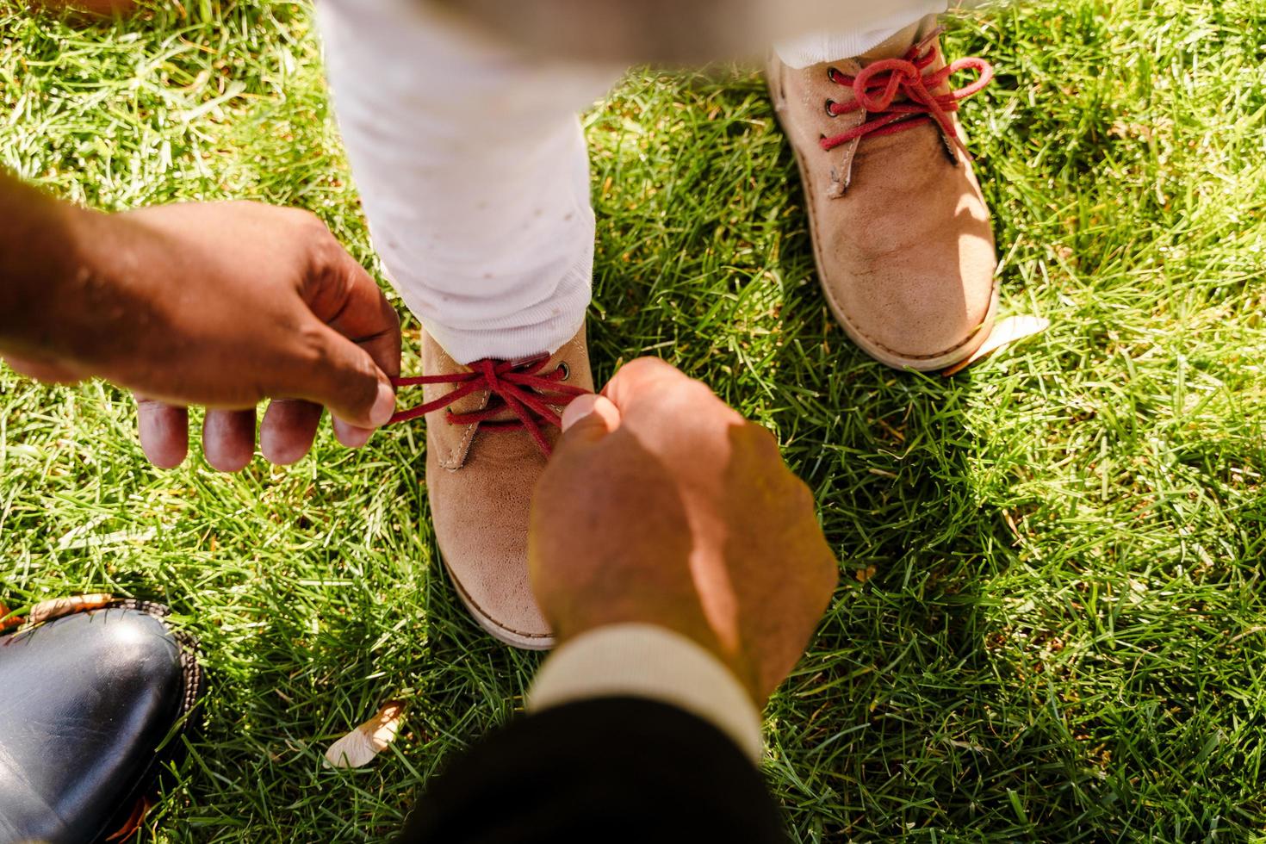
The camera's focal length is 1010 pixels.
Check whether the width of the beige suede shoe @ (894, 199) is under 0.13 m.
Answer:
Yes
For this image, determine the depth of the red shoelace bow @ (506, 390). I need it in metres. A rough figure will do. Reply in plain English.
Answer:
The distance between the lens and the red shoelace bow @ (506, 390) is 0.36 m.
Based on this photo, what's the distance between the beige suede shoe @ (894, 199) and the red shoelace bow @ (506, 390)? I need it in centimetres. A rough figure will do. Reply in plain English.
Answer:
In the real scene, the beige suede shoe @ (894, 199) and the red shoelace bow @ (506, 390) are separated by 18 cm, point to point.
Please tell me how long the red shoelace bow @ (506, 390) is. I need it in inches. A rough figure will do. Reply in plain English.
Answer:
Taking its longest dimension, the red shoelace bow @ (506, 390) measures about 3 in.
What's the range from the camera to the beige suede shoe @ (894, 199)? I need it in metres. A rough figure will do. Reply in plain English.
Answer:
The camera is separated from the beige suede shoe @ (894, 199) by 0.41 m.
